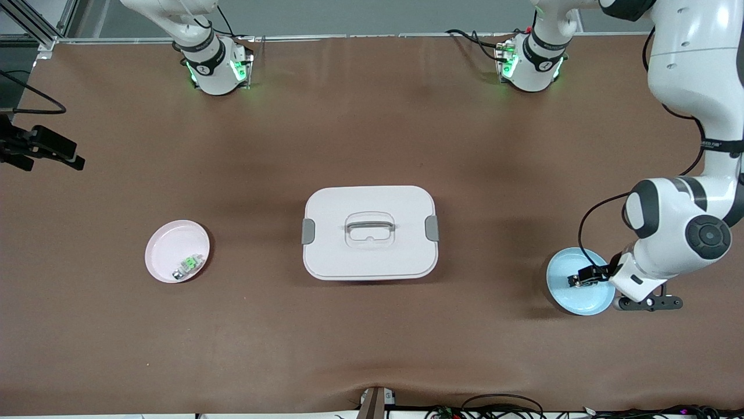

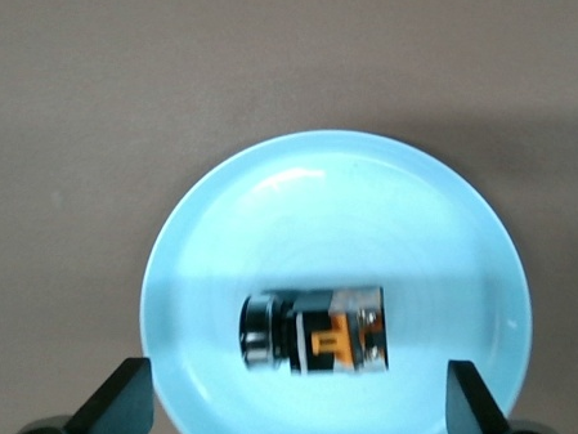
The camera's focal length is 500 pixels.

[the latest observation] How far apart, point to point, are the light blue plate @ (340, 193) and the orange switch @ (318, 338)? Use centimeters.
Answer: 6.7 cm or so.
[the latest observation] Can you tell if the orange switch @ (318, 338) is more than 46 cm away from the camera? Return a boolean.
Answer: false
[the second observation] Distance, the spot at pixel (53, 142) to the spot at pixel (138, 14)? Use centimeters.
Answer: It's about 7.8 cm.
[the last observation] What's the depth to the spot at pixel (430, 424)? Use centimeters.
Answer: 24.7 cm.
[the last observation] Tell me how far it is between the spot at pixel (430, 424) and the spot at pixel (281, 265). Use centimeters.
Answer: Estimated: 10.9 cm.
